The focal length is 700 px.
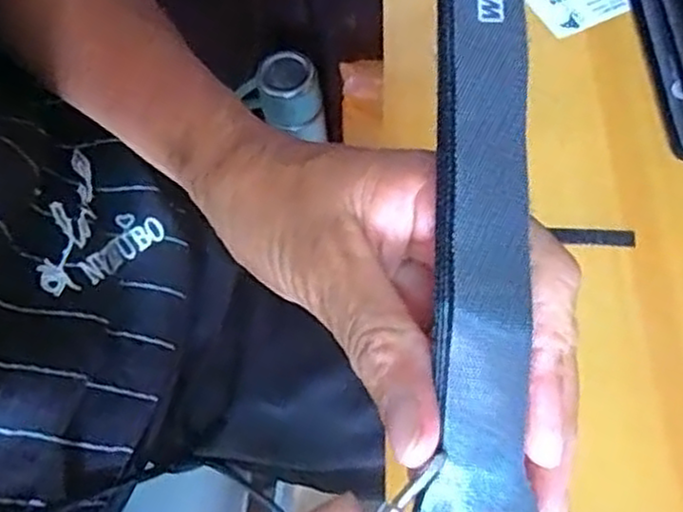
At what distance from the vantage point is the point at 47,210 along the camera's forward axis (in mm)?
335

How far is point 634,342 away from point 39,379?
25.8 cm

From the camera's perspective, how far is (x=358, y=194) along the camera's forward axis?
19.5 cm

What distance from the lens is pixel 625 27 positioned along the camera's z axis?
0.40 metres

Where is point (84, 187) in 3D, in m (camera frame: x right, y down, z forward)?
(-0.130, -0.037, 0.368)

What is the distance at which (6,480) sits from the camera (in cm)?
30.5

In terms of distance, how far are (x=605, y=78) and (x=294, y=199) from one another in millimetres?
264

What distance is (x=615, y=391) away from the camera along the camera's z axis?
1.054ft

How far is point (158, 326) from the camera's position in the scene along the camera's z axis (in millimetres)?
374

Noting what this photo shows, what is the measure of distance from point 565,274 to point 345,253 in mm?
58

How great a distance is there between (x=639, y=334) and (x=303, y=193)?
0.21 meters

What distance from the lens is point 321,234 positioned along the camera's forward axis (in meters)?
0.20

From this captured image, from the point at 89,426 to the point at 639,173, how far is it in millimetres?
297

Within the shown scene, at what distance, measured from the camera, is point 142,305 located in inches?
14.66

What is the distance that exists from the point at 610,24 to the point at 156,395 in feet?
1.09

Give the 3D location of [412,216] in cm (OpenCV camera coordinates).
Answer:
(2.0, -1.1, 19.0)

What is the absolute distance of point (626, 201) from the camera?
13.83 inches

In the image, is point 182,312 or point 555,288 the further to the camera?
point 182,312

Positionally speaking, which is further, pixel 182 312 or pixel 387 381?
pixel 182 312

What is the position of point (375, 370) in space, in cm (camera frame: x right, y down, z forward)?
(0.9, 2.8, 18.0)
